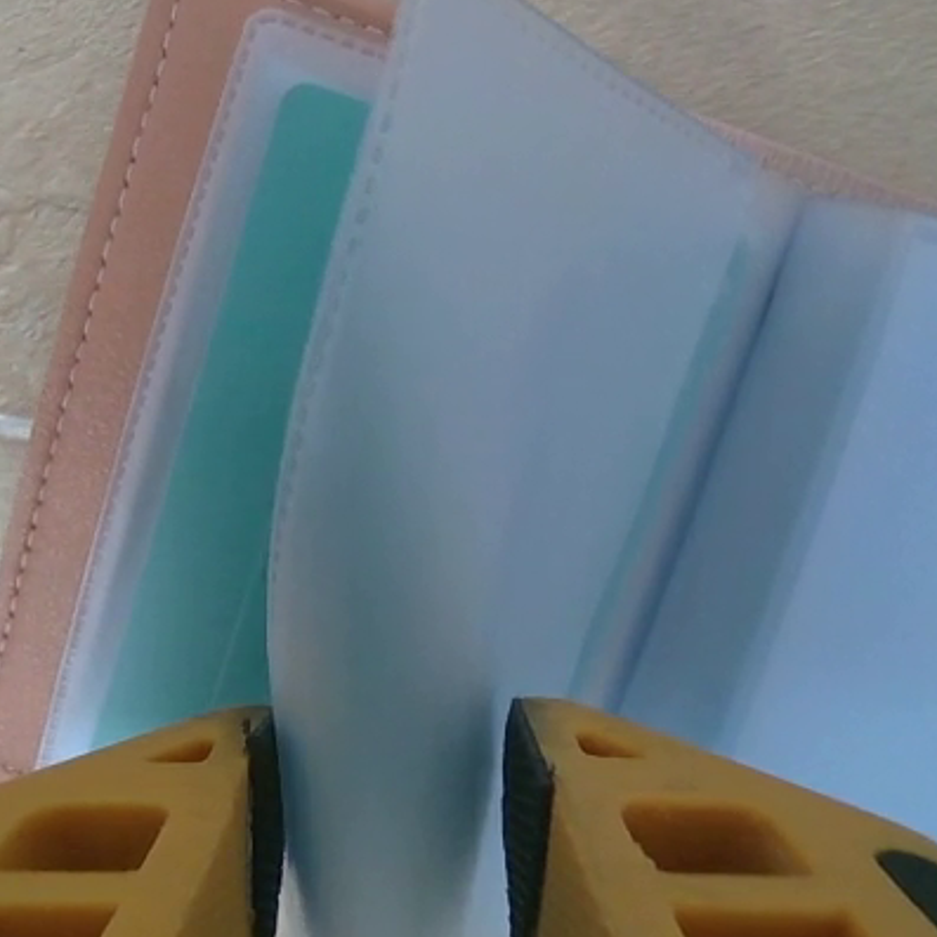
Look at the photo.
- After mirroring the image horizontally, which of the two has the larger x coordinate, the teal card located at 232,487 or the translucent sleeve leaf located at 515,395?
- The teal card
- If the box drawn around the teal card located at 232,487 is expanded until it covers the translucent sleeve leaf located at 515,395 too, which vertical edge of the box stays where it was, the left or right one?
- Left
